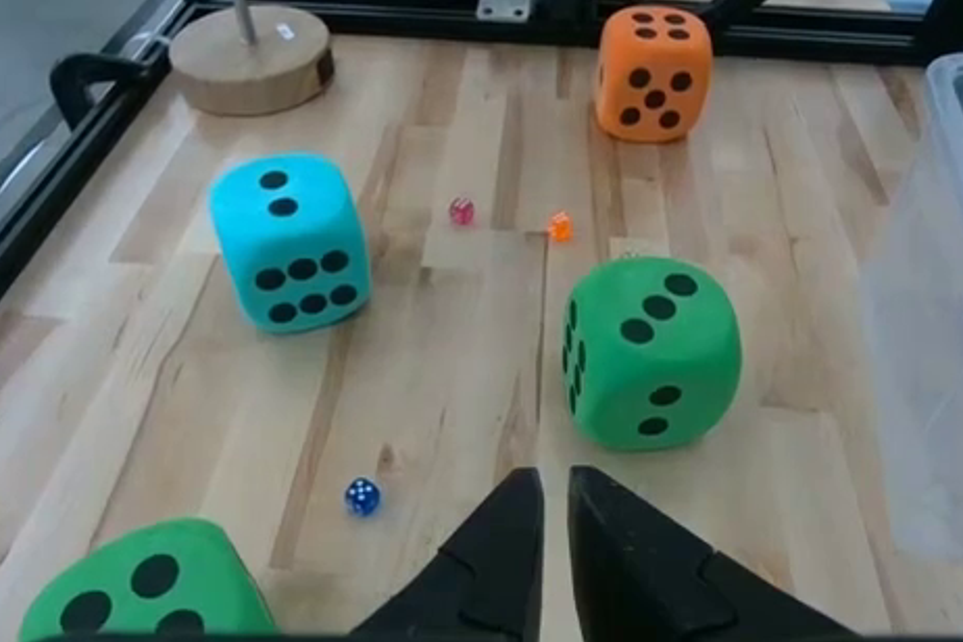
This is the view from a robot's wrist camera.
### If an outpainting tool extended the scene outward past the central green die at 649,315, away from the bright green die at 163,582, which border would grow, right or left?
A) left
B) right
B) right

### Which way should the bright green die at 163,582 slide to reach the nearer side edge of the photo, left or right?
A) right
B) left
B) left

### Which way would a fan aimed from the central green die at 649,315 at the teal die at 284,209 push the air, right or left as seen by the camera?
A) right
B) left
B) left

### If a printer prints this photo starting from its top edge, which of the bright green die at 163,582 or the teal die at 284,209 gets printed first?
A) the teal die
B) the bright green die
A) the teal die

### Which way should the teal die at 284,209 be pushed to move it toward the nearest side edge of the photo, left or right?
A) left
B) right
A) left

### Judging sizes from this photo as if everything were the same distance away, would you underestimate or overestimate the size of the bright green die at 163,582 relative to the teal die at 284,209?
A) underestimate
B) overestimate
B) overestimate

